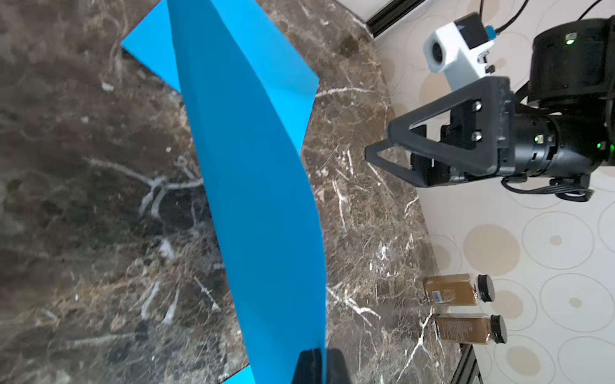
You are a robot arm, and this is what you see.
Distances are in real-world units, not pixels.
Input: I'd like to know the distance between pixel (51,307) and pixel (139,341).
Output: 5.2 centimetres
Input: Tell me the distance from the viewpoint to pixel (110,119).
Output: 21.4 centimetres
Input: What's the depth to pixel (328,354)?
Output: 8.6 centimetres
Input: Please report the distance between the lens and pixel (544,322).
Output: 52.2 centimetres
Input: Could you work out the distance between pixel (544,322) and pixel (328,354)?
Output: 66.5 centimetres
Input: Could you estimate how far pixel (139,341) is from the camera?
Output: 18.8 centimetres
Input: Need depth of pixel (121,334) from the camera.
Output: 18.3 centimetres
